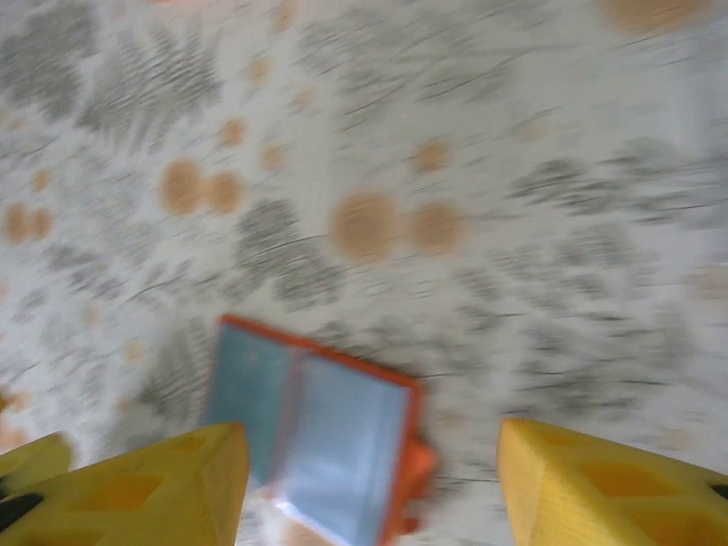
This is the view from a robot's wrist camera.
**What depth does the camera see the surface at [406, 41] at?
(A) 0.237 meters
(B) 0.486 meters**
A

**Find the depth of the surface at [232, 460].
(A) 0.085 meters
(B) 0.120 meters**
A

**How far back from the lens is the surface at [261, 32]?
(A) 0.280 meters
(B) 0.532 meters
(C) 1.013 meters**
A

